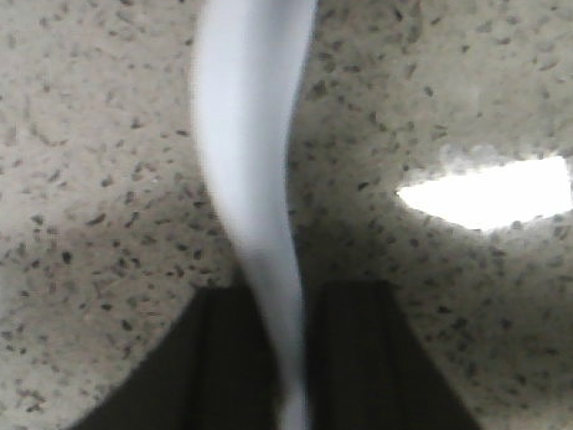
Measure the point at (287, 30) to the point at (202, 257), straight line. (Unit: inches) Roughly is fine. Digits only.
2
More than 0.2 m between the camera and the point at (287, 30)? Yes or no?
No
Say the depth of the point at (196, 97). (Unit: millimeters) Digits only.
119
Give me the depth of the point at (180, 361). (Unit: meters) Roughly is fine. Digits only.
0.08
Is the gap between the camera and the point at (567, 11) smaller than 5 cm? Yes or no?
No
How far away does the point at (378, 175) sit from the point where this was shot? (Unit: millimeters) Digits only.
123
